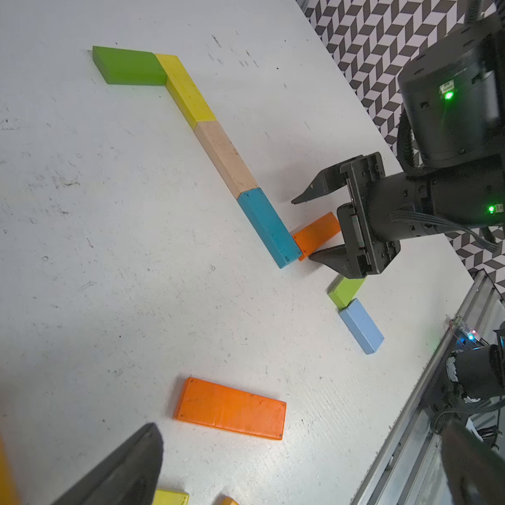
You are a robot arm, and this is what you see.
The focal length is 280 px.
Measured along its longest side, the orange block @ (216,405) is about 9 cm.
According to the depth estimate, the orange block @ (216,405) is 22 cm from the camera.
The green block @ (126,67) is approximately 4 cm in width.
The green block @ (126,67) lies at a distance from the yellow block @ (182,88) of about 6 cm.
